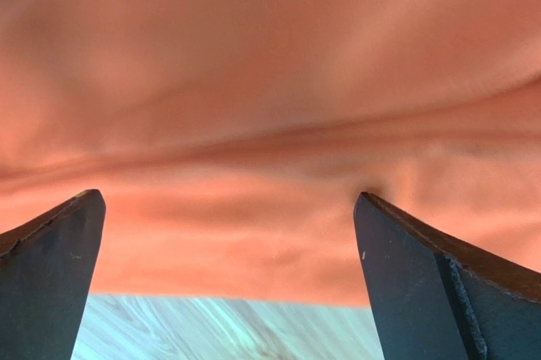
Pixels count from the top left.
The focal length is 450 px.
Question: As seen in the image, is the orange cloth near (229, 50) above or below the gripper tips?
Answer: In the image, the orange cloth near (229, 50) is above the gripper tips.

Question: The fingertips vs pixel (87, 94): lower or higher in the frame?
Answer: The fingertips are lower in the frame.

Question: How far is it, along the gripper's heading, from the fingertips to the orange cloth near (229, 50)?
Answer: Something like 1.0 inches.

